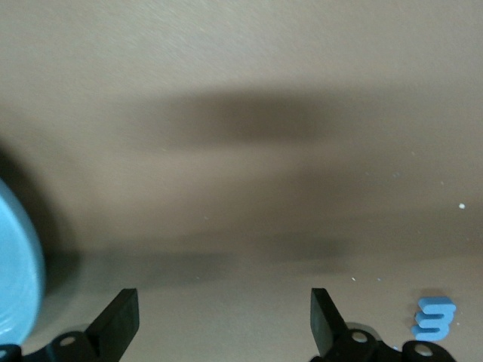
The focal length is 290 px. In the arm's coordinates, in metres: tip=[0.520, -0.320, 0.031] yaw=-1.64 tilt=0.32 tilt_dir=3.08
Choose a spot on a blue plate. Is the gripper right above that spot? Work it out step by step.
Blue plate: at (23, 269)
Where the gripper would land: (228, 254)
Error right in the image ≈ -0.130 m
Error up in the image ≈ 0.002 m
Image right, in the arm's axes = (cos(yaw), sin(yaw)) = (cos(-1.64), sin(-1.64)) = (-0.069, -0.998)
Image up, in the arm's axes = (-sin(yaw), cos(yaw)) = (0.998, -0.069)
Move = error right × image right + error up × image up = -0.130 × (-0.069, -0.998) + 0.002 × (0.998, -0.069) = (0.011, 0.130) m
Target = tip + move = (0.520, -0.320) + (0.011, 0.130) = (0.531, -0.190) m
Distance to move = √(0.011² + 0.130²) = 0.130 m
Lined up (within 0.02 m)? 0.130 ≥ 0.02, so no
